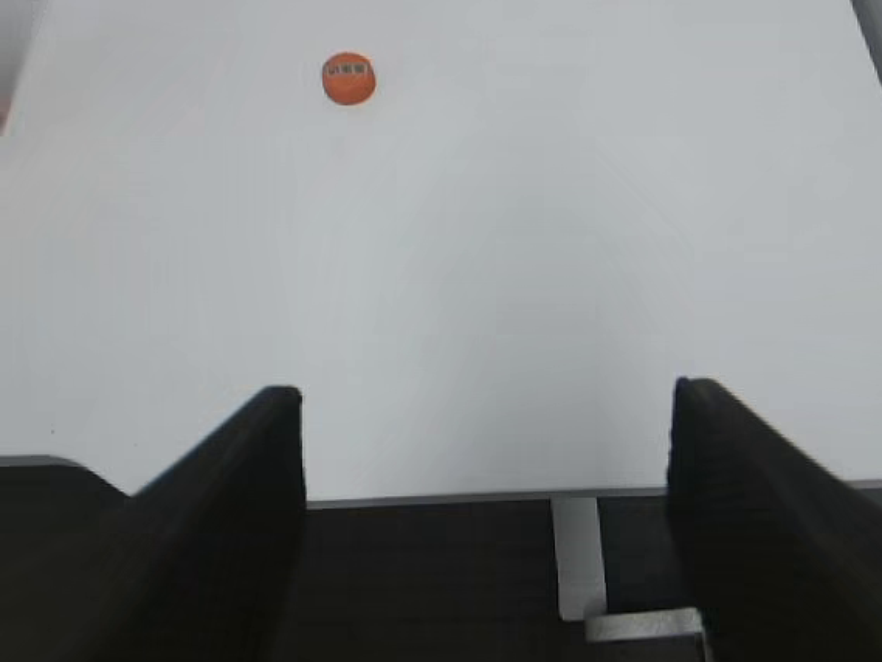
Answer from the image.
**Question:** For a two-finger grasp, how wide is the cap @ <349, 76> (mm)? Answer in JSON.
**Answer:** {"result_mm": 31}

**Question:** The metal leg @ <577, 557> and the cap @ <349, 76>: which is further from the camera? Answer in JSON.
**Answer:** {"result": "metal leg"}

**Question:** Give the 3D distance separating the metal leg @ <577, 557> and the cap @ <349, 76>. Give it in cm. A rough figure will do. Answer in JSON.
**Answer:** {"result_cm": 74}

